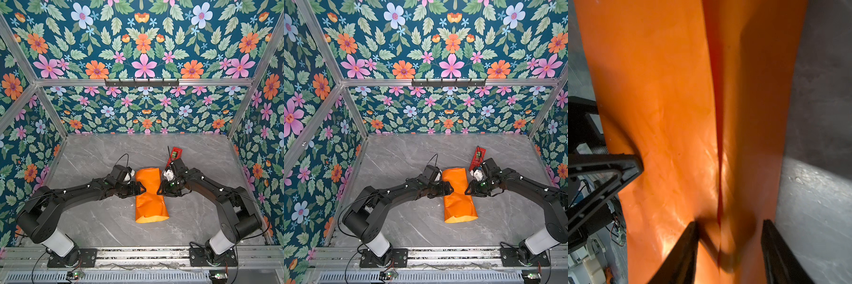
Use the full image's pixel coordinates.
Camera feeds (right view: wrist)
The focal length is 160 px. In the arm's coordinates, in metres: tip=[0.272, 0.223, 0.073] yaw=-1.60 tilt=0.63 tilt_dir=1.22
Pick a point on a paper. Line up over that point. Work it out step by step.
Paper: pixel (652, 98)
Spot straight below the gripper: (728, 227)
Error right in the picture ~ -0.042 m
Error up in the picture ~ 0.070 m
Picture right, in the arm's axes = (cos(yaw), sin(yaw)) = (cos(-1.60), sin(-1.60)) = (-0.029, -1.000)
Picture up, in the arm's axes = (-sin(yaw), cos(yaw)) = (1.000, -0.029)
Move = error right * picture right + error up * picture up = -0.042 * (-0.029, -1.000) + 0.070 * (1.000, -0.029) = (0.071, 0.040) m
New position = tip + move = (0.272, 0.223) + (0.071, 0.040) = (0.343, 0.263) m
Distance to move = sqrt(0.071**2 + 0.040**2) = 0.081 m
Lined up before the move (within 0.02 m)? 0.081 >= 0.02, so no
